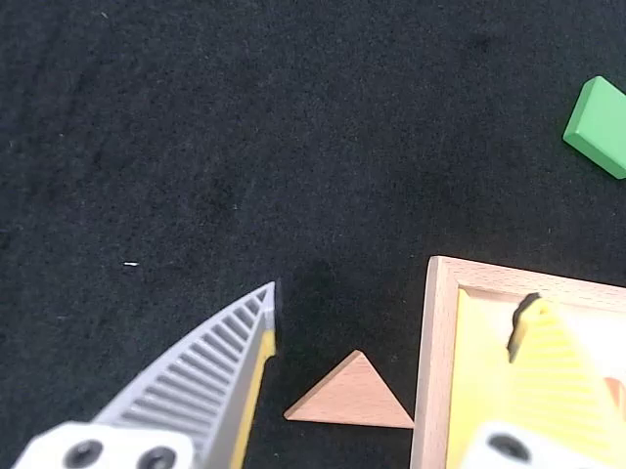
- estimated 3D distance, the wooden tray at column 436, row 370 to the point at column 575, row 96: 14.8 centimeters
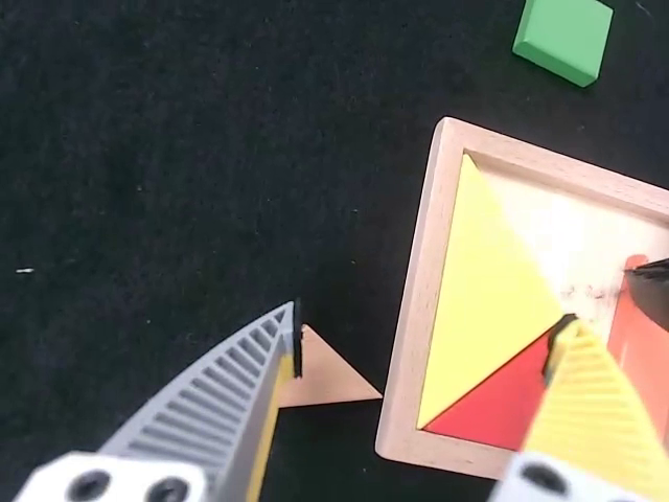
- estimated 3D distance, the small tan triangle at column 326, row 379 to the red triangle at column 492, row 409: 5.8 centimeters
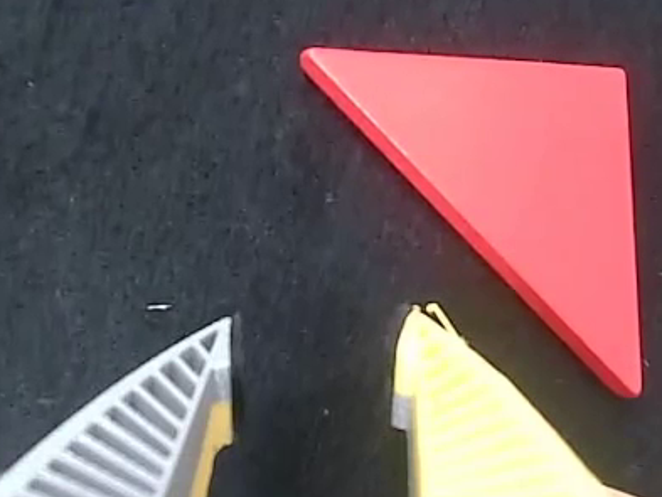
- estimated 3D distance, the red triangle at column 502, row 186 to the point at column 474, row 430: 6.8 centimeters
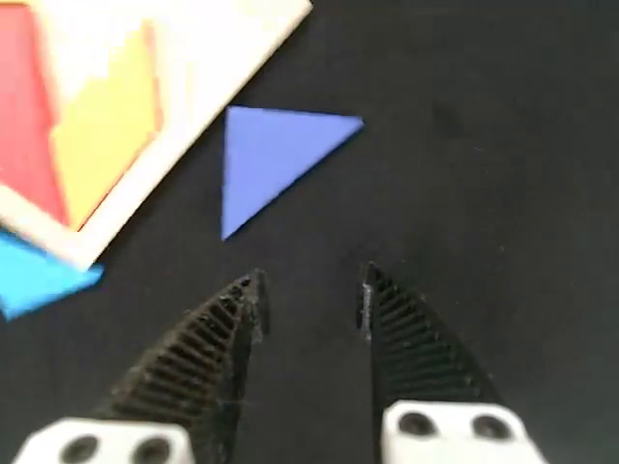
- estimated 3D distance, the light blue triangle at column 39, row 275 to the purple triangle at column 276, row 159: 10.1 centimeters
